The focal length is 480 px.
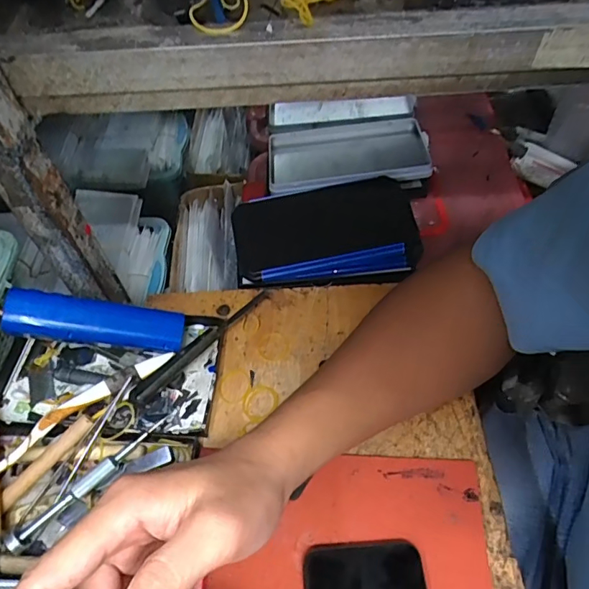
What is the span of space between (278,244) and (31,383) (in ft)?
0.864

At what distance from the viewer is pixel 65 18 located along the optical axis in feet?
0.949

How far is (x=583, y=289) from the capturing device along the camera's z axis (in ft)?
0.876

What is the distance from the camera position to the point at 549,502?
1.454 ft

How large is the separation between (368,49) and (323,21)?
0.032 meters

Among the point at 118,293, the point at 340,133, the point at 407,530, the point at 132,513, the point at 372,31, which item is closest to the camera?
the point at 132,513

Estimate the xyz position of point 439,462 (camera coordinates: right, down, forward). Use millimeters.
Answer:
(106, 123, 348)

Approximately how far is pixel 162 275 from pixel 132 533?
388mm

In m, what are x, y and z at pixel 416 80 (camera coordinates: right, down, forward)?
(0.072, -0.126, 0.280)

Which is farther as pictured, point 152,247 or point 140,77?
point 152,247

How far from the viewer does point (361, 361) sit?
32.1cm

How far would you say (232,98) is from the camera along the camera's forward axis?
29.2 centimetres

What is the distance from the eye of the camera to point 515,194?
52.6 centimetres

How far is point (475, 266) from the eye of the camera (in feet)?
1.120

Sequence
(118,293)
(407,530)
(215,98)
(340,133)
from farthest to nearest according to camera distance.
(340,133) → (118,293) → (407,530) → (215,98)

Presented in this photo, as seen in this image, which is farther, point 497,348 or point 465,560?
point 497,348

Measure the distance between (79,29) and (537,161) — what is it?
508 mm

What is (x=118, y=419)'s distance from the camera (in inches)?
14.56

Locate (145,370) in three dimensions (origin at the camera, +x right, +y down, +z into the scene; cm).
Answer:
(-12.0, 6.1, 38.3)

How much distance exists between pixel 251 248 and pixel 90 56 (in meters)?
0.265

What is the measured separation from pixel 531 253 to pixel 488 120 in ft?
1.004

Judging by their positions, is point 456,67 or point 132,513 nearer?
point 132,513

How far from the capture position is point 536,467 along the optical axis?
45.9 centimetres
